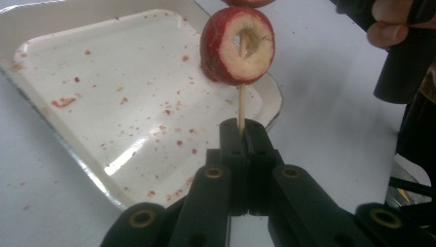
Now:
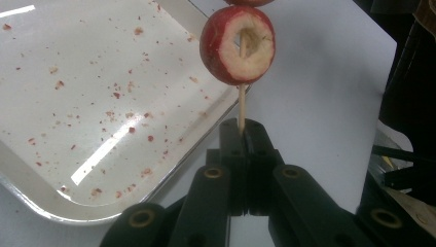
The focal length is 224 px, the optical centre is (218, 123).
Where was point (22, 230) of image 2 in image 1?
[94, 219]
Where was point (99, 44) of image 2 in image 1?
[154, 68]
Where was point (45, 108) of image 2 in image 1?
[113, 119]
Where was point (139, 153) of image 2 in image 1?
[185, 163]
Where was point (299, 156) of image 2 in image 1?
[321, 178]
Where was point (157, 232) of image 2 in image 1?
on the gripper
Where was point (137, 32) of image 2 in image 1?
[184, 59]
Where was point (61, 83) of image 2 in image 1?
[125, 99]
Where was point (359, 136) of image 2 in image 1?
[377, 163]
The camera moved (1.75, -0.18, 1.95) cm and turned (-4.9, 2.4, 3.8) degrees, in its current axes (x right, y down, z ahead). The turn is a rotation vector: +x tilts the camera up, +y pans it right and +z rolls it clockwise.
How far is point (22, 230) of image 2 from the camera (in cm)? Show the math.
Match in image 1: (94, 219)
Lens distortion: small
Without the rotation = (94, 219) rotated by (4.9, -2.4, -3.8) degrees = (92, 207)
Parallax in x = 92 - 22 = 70 px
Pixels from centre = 92 - 218 = -126 px
Depth = (focal length * move right - pixels from centre * move ahead) / parallax = (224 * 1.75 - (-126) * 1.95) / 70 = (392 - (-245.7)) / 70 = 637.7 / 70 = 9.1 cm
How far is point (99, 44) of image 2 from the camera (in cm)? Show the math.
Match in image 1: (154, 68)
Lens distortion: small
Without the rotation = (154, 68) rotated by (4.9, -2.4, -3.8) degrees = (138, 51)
Parallax in x = 138 - 99 = 39 px
Pixels from centre = 138 - 218 = -80 px
Depth = (focal length * move right - pixels from centre * move ahead) / parallax = (224 * 1.75 - (-80) * 1.95) / 39 = (392 - (-156)) / 39 = 548 / 39 = 14.1 cm
